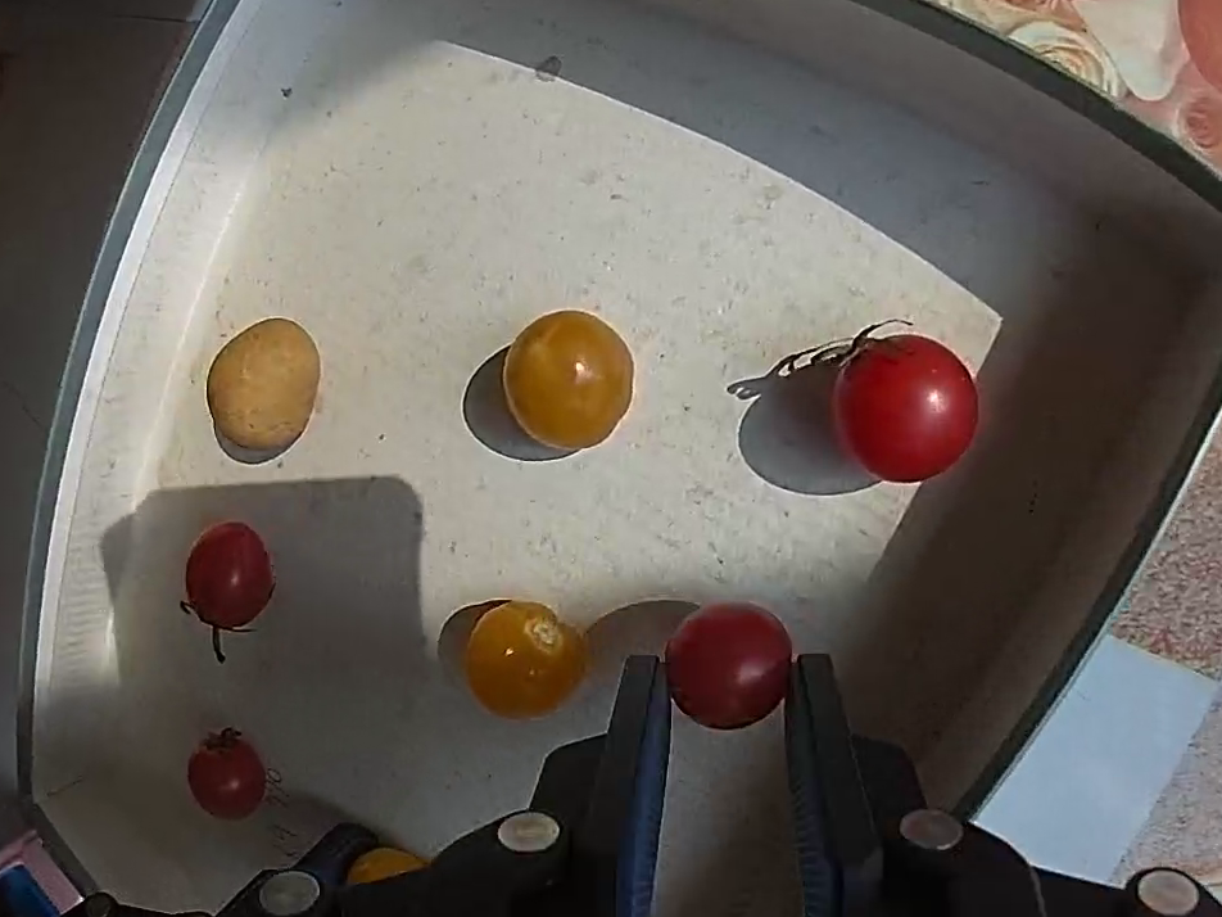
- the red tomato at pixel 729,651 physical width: 1.9 cm.
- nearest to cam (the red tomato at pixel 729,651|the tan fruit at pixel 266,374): The red tomato.
